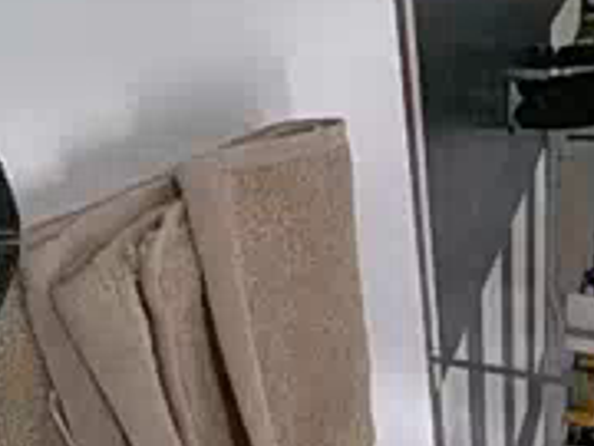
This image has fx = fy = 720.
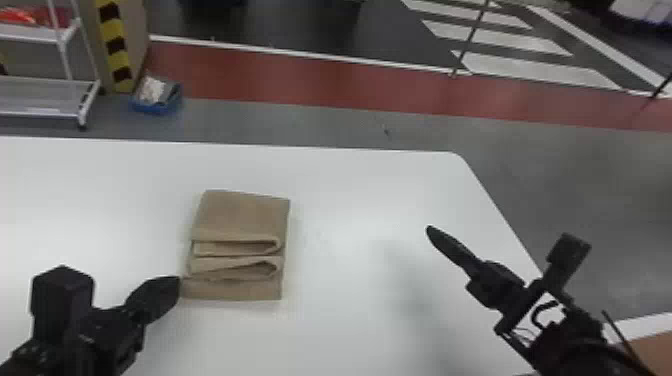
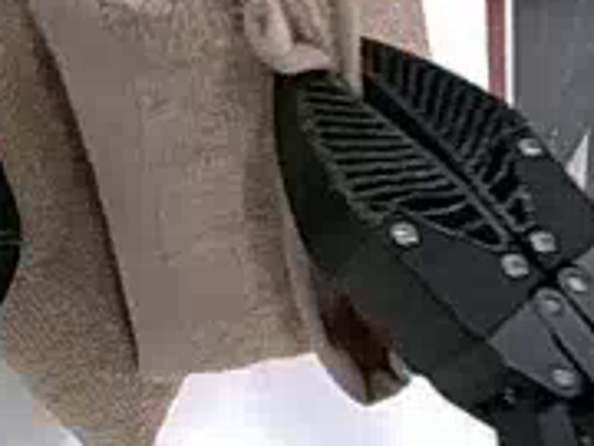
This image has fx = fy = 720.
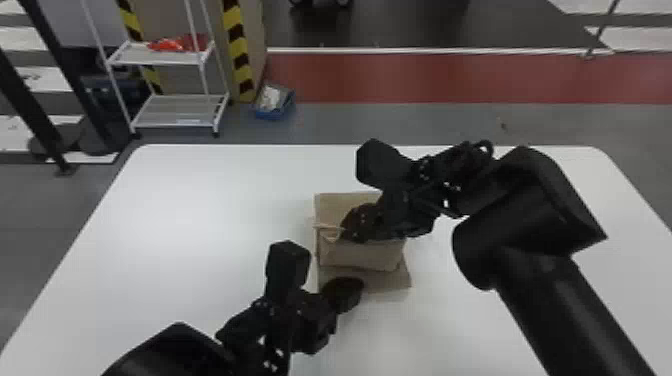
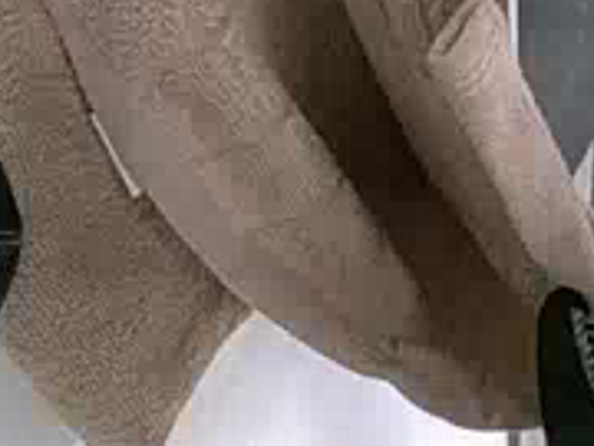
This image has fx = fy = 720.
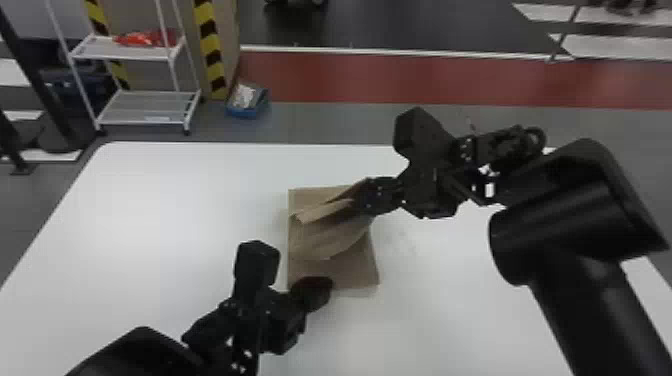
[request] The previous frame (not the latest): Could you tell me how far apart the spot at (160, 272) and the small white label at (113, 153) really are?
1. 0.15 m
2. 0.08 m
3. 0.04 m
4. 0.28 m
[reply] 3
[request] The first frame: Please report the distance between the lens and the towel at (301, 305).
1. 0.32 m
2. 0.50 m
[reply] 1
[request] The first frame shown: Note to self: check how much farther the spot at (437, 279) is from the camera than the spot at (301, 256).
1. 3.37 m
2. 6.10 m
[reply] 1
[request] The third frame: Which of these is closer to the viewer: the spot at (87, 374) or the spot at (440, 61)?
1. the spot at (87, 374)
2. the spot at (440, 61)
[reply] 1
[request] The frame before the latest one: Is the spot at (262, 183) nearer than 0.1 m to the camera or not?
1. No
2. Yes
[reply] 1
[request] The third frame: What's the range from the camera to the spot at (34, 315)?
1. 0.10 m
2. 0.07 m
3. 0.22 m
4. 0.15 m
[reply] 3
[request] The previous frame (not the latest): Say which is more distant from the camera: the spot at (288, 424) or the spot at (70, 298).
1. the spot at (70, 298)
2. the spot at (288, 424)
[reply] 2
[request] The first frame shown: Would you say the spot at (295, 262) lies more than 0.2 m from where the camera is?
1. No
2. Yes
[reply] 2
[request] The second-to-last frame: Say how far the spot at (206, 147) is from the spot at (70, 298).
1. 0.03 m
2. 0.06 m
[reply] 2
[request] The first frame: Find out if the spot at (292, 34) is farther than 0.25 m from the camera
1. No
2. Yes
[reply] 2
